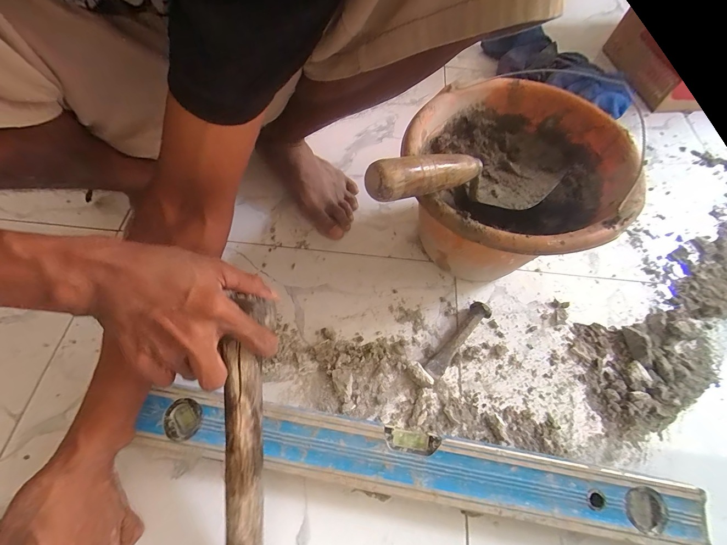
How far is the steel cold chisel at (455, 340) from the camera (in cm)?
39.7
